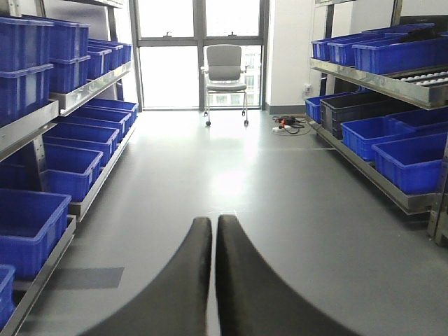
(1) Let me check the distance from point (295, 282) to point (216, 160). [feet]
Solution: Approx. 5.1 ft
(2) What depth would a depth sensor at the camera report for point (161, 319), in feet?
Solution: Approx. 0.2 ft
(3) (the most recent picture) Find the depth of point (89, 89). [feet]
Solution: Approx. 6.3 ft
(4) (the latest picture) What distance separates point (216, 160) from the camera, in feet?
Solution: Approx. 9.6 ft
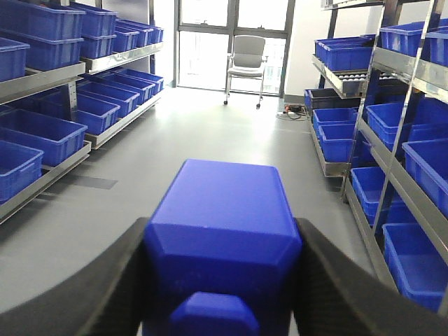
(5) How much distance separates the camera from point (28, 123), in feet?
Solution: Approx. 7.5 ft
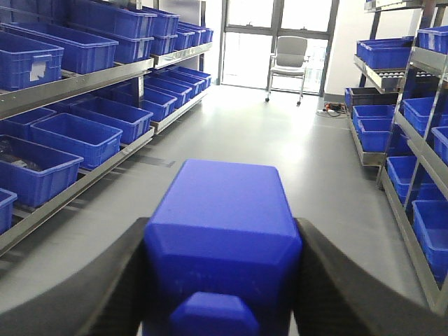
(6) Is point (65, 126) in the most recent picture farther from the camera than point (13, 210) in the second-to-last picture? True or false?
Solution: True
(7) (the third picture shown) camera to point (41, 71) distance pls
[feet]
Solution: Approx. 4.9 ft
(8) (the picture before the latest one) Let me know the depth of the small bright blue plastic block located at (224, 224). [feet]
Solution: Approx. 0.3 ft
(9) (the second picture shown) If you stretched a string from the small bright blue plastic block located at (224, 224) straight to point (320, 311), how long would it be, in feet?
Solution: Approx. 0.1 ft
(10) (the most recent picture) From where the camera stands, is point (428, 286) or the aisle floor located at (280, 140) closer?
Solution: Point (428, 286)
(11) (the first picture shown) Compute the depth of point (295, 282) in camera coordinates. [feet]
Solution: Approx. 4.9 ft
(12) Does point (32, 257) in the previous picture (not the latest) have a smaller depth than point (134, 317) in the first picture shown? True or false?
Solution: False
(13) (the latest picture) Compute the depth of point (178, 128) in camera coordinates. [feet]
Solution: Approx. 11.8 ft
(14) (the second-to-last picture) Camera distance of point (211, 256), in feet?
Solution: Approx. 0.3 ft
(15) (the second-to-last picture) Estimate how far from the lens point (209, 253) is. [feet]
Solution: Approx. 0.3 ft
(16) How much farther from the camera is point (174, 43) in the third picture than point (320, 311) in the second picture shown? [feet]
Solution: 9.5 ft
